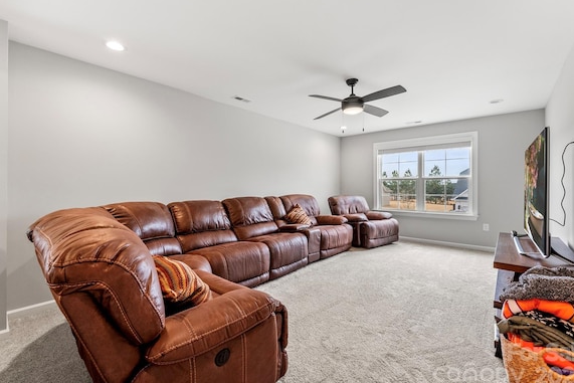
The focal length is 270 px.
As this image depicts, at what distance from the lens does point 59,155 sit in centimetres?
275

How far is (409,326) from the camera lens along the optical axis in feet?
7.31

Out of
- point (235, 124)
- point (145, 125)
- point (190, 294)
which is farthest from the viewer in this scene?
point (235, 124)

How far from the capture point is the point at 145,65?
3.00m

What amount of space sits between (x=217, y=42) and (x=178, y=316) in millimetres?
2342

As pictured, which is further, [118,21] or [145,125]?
[145,125]

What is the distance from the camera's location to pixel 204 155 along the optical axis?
13.3 ft

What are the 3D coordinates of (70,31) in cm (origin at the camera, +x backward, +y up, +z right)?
(-232, 138, -187)

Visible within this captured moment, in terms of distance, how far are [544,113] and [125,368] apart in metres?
6.06

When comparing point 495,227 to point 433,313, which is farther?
point 495,227

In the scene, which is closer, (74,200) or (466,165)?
(74,200)

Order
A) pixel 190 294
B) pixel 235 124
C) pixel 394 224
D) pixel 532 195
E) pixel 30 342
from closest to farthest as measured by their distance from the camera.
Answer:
pixel 190 294 → pixel 30 342 → pixel 532 195 → pixel 235 124 → pixel 394 224

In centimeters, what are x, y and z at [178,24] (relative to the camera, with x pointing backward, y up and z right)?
(-221, 139, -90)

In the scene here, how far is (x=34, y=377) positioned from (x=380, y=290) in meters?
2.91

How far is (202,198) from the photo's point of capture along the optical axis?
402 centimetres

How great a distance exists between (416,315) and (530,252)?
1081 mm

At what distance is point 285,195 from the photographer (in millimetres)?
5127

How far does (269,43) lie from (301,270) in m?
2.80

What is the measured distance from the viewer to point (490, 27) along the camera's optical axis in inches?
85.3

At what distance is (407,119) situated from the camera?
5.03 meters

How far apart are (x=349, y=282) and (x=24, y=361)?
287 centimetres

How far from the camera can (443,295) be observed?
2849mm

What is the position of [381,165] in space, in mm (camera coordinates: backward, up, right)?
(-6344, 626, 2248)
